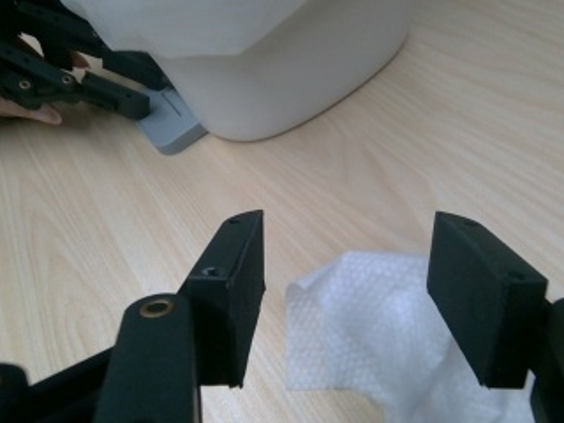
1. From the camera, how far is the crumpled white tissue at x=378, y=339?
16.2 cm, roughly.
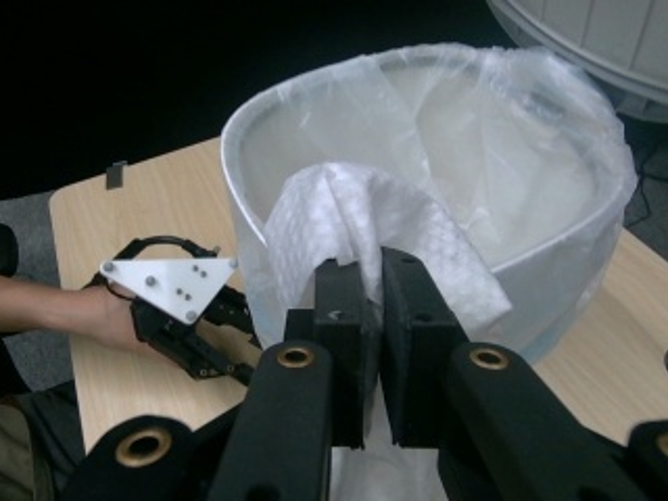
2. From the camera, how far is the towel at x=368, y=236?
10.6 cm, roughly.
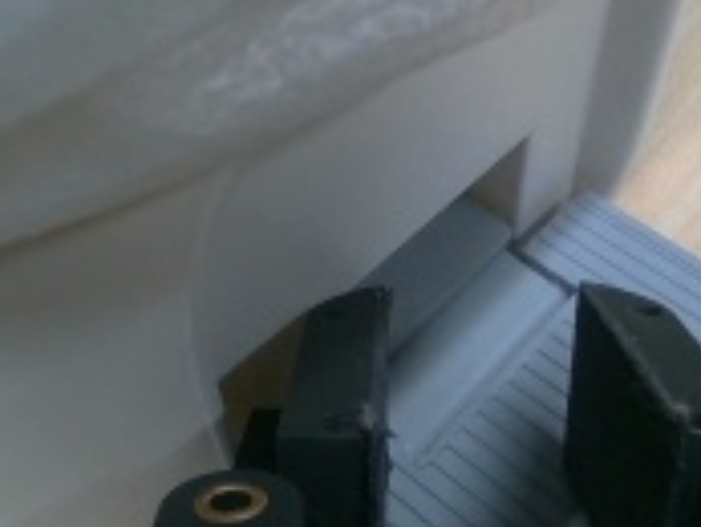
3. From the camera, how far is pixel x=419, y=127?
8.0 cm, roughly.
